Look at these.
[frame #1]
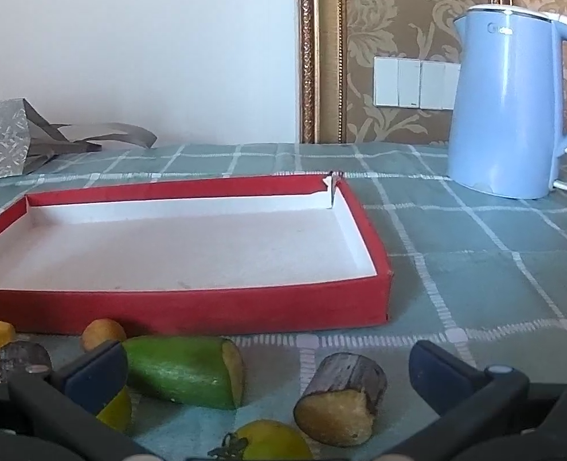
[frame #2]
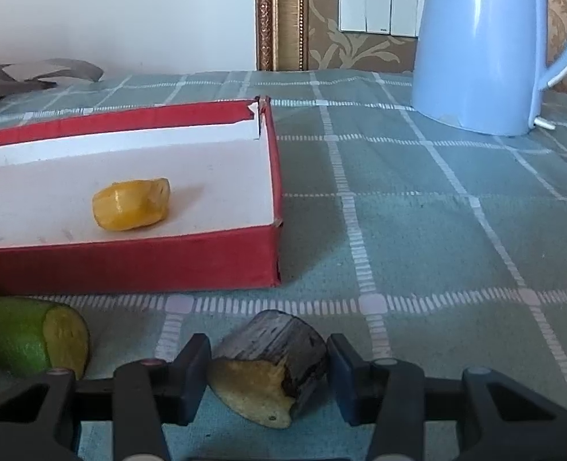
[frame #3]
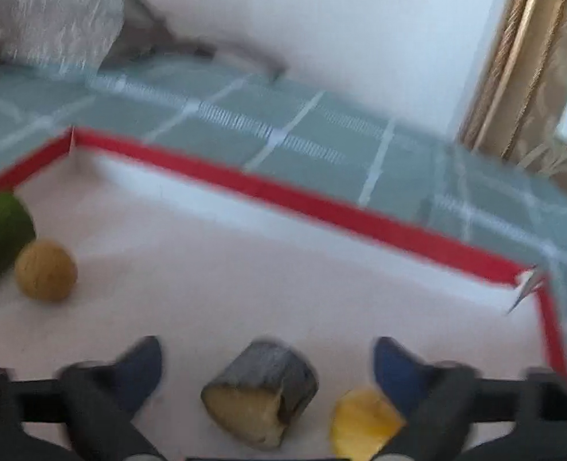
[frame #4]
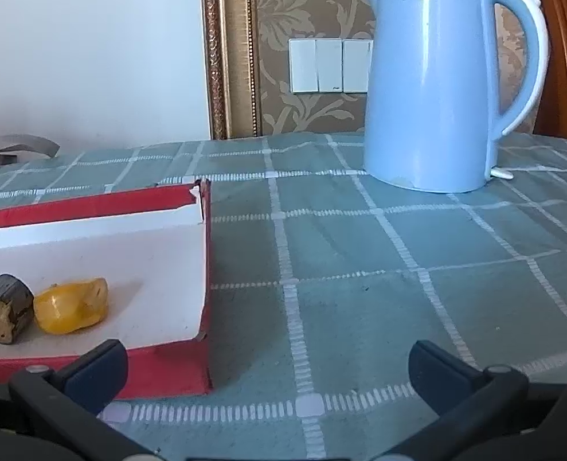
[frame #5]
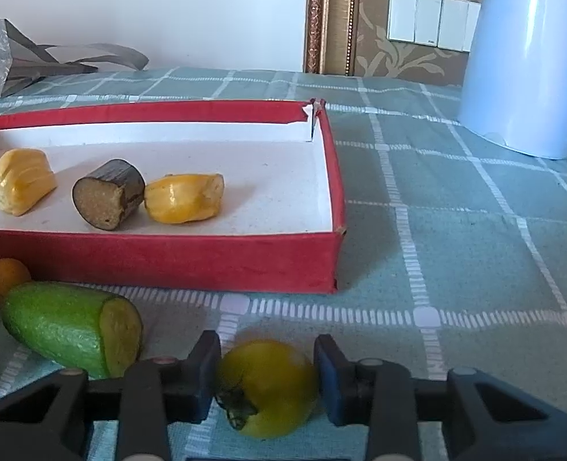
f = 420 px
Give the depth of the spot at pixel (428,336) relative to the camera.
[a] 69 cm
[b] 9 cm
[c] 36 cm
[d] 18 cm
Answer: [d]
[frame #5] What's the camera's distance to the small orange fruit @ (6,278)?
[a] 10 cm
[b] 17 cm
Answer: [b]
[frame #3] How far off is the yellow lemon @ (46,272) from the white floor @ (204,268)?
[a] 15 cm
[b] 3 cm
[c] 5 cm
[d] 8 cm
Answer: [d]
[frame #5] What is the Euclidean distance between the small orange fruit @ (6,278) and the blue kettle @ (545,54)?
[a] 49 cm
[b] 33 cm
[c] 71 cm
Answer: [a]
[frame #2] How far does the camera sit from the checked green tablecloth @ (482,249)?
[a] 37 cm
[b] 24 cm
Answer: [b]
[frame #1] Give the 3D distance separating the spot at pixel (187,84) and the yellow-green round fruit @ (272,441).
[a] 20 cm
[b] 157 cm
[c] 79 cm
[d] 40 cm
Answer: [c]
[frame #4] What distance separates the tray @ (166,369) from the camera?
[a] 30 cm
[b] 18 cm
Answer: [b]
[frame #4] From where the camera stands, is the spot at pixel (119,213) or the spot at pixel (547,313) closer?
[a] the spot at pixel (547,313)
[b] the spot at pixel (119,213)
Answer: [a]
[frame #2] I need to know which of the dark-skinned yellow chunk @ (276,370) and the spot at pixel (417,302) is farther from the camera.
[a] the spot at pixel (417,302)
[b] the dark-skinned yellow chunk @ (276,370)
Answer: [a]
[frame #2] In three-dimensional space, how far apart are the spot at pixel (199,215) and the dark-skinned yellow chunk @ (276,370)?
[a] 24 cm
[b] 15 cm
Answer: [b]
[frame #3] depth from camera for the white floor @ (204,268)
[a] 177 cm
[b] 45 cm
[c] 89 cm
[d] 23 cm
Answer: [d]
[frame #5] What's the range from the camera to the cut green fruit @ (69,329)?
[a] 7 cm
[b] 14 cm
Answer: [b]
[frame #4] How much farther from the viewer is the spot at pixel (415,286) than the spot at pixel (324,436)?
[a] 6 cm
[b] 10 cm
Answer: [b]
